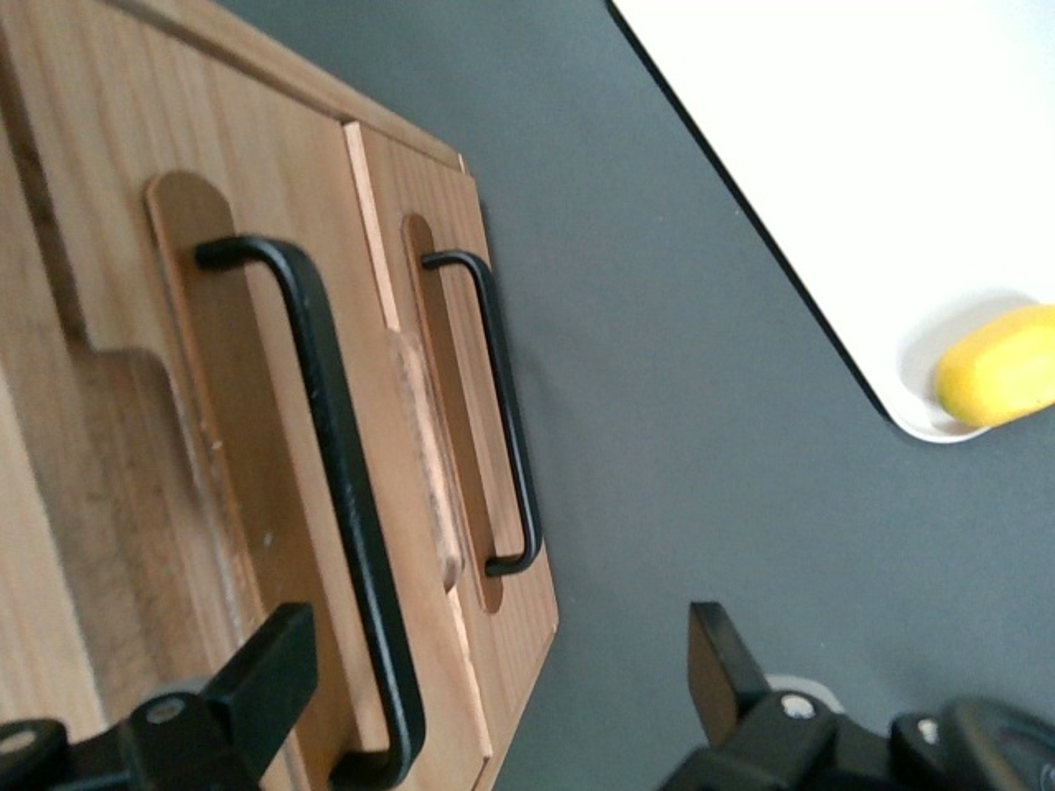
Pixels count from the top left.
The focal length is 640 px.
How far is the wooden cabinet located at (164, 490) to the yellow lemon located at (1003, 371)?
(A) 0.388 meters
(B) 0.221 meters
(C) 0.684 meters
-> A
